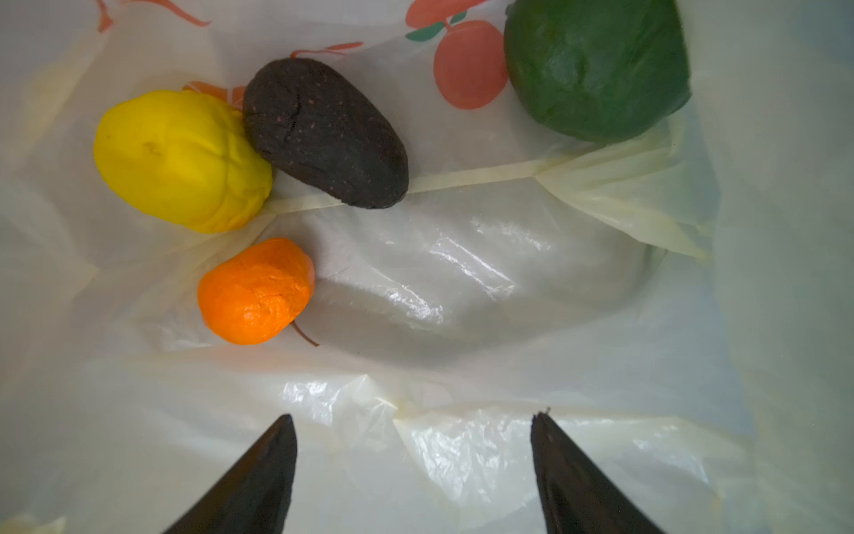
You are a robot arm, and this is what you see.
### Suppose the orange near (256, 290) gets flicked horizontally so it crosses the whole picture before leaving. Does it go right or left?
right

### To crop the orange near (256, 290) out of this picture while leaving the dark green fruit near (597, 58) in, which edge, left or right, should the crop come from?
left

